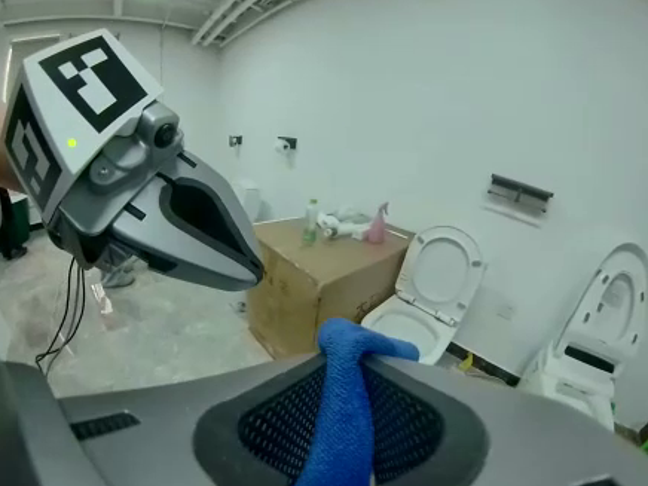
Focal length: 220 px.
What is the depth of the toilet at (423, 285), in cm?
106.9
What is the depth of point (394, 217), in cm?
140.3
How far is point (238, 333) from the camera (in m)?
1.208
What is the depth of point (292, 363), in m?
0.094
